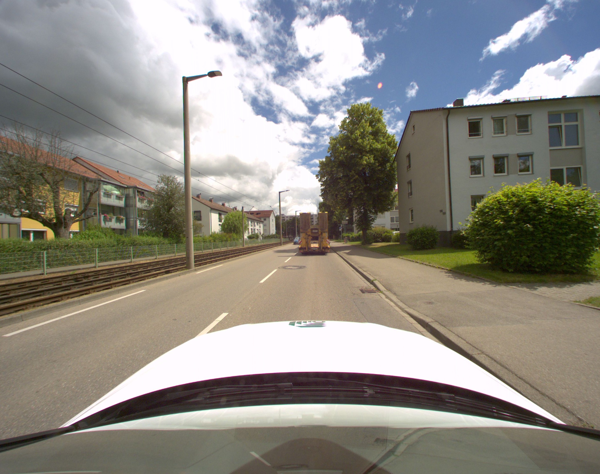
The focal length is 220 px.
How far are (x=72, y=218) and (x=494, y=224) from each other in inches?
951

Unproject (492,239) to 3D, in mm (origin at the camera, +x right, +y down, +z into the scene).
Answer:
(5630, 124, 6732)

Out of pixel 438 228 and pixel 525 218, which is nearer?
pixel 525 218

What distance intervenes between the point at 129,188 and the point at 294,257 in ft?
80.8

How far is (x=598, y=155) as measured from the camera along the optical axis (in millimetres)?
14461

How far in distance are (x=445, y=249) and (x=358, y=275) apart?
28.3 feet

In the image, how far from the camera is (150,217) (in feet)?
77.1

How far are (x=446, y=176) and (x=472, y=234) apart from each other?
9595mm

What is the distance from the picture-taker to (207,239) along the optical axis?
104 feet

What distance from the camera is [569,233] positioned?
5727 millimetres

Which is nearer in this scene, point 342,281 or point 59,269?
point 342,281

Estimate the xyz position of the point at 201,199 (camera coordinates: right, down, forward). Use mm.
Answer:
(-24663, -8558, 53738)

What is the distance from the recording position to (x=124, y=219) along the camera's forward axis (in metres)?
27.2

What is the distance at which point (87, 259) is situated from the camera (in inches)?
600

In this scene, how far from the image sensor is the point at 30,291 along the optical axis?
6821 millimetres

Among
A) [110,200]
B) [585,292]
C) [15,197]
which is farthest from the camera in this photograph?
[110,200]

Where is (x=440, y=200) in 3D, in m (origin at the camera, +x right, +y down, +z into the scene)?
(9.72, -2.49, 16.01)

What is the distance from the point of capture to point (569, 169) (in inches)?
610

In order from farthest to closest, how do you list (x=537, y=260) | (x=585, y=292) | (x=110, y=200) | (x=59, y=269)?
(x=110, y=200) > (x=59, y=269) > (x=537, y=260) > (x=585, y=292)

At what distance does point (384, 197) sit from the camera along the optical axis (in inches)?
970

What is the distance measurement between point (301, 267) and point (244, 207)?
3219cm

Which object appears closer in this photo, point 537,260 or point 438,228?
point 537,260

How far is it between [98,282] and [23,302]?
3.72 meters
